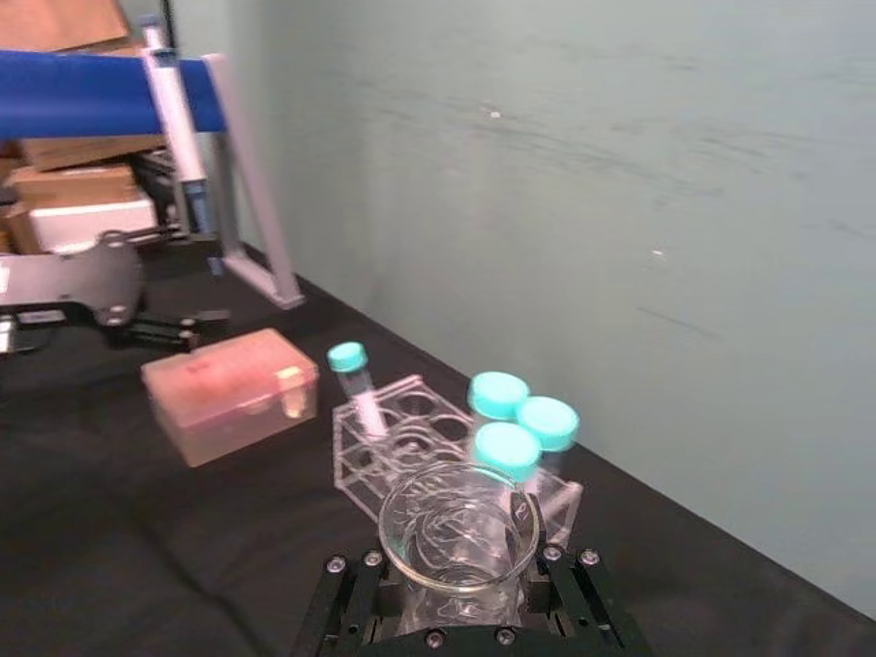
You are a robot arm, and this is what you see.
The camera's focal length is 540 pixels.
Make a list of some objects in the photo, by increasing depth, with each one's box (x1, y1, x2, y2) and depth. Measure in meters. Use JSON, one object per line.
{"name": "tube with teal cap", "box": [472, 422, 542, 483], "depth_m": 0.282}
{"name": "tube with teal cap", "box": [516, 397, 579, 476], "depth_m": 0.303}
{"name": "tube with teal cap", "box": [468, 371, 530, 452], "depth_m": 0.321}
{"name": "tube with teal cap", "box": [327, 342, 387, 442], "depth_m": 0.347}
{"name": "translucent plastic box", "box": [142, 328, 318, 467], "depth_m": 0.416}
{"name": "cardboard box", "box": [21, 136, 164, 171], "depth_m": 1.568}
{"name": "cardboard box", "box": [7, 164, 140, 209], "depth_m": 1.605}
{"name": "white box", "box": [30, 197, 157, 253], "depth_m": 1.630}
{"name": "cardboard box", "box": [5, 203, 42, 255], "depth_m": 1.631}

